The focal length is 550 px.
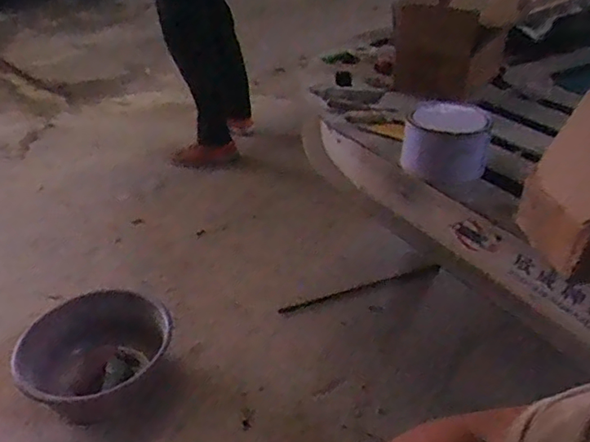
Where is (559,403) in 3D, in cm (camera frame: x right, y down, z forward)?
(17.4, 12.0, 37.7)

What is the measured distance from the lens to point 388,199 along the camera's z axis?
3.497 ft

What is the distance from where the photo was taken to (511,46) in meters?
1.36

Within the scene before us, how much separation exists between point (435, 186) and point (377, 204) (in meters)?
0.22

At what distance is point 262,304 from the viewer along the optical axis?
1.51 m

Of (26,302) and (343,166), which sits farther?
(26,302)

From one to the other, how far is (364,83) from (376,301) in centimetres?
61.6

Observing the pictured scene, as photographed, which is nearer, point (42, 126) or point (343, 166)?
point (343, 166)

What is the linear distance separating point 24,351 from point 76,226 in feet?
2.15

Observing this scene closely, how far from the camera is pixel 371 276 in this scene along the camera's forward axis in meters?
1.71

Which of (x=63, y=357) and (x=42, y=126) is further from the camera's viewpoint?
(x=42, y=126)

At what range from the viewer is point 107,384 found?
128.0 cm

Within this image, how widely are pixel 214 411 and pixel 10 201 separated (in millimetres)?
1269

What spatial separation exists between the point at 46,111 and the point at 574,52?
226.4cm

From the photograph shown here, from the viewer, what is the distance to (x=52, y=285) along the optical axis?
5.313ft

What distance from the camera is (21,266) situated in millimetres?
1694

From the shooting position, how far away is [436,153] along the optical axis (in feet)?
2.88

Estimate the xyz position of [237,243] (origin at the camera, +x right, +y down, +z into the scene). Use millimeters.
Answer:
(-183, 72, 1753)

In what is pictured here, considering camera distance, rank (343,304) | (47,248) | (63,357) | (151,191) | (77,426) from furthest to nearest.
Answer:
(151,191)
(47,248)
(343,304)
(63,357)
(77,426)

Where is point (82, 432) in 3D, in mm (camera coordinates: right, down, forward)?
(-447, 445, 1134)

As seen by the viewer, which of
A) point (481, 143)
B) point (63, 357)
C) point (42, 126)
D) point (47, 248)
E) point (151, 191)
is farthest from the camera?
point (42, 126)

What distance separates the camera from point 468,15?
1286 mm

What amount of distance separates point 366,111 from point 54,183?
145.2cm
